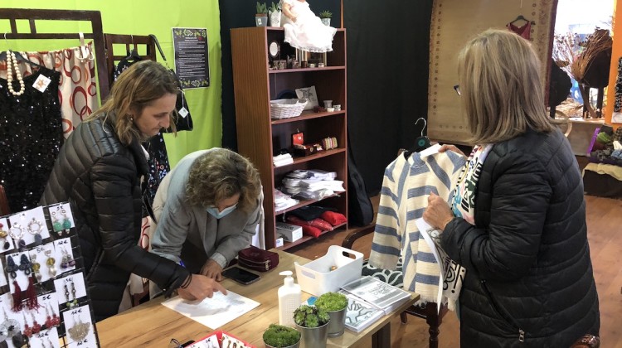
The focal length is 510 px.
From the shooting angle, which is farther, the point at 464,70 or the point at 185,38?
the point at 185,38

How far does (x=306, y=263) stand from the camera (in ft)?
6.61

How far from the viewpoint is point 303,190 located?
419cm

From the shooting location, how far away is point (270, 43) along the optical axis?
3777 millimetres

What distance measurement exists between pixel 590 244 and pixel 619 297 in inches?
38.2

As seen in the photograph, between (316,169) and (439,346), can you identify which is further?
(316,169)

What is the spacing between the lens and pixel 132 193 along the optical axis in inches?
67.5

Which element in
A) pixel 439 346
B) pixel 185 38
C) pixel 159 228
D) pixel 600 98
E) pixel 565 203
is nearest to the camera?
pixel 565 203

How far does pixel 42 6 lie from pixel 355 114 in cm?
294

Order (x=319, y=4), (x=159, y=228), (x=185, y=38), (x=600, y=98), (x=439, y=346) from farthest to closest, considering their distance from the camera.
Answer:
1. (x=600, y=98)
2. (x=319, y=4)
3. (x=185, y=38)
4. (x=439, y=346)
5. (x=159, y=228)

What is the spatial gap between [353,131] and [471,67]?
366 centimetres

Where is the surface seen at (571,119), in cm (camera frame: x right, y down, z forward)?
(320, -67, 621)

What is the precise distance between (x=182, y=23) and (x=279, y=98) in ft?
3.36

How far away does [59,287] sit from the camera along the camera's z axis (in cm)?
115

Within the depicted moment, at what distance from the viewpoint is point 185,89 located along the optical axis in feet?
11.6

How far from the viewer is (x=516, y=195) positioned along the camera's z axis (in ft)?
4.26

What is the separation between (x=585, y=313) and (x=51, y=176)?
1745 mm

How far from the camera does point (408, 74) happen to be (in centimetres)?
566

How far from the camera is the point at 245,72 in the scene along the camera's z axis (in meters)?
3.75

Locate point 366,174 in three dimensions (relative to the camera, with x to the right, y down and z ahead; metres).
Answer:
(0.58, 0.00, 5.32)

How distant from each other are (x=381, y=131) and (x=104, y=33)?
10.4 ft

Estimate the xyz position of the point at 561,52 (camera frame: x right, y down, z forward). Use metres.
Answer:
(2.99, -1.45, 6.07)

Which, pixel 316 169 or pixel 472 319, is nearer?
pixel 472 319
